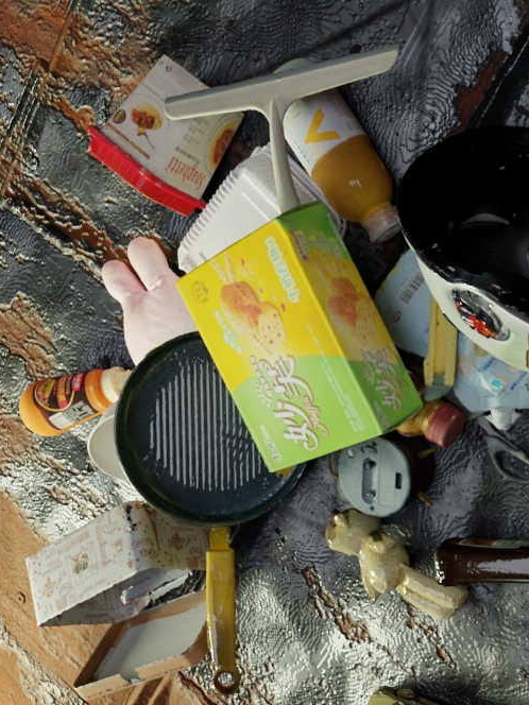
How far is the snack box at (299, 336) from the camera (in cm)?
89.1
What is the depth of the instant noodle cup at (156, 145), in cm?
99.9
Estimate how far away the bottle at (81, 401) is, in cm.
110.9
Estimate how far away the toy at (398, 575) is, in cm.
95.8
